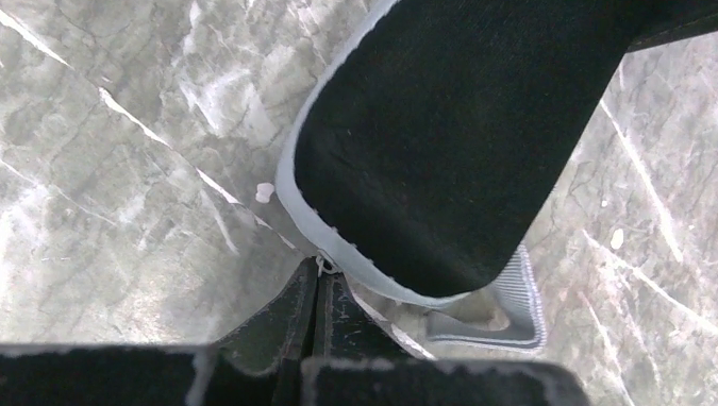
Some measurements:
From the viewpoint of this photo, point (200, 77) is 0.15m away.
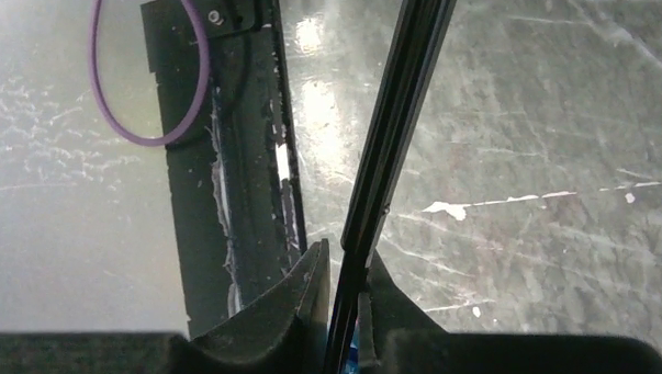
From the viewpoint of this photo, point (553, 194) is 0.35m away.
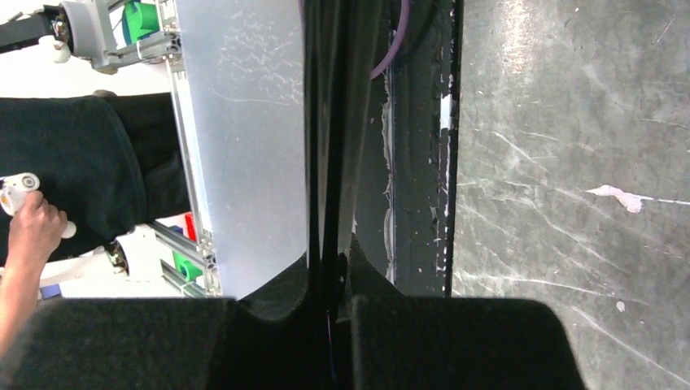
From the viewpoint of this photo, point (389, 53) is 0.33m away.
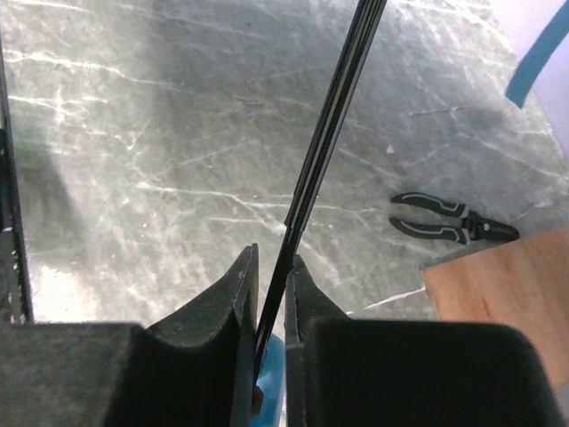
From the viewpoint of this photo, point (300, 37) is 0.50m away.
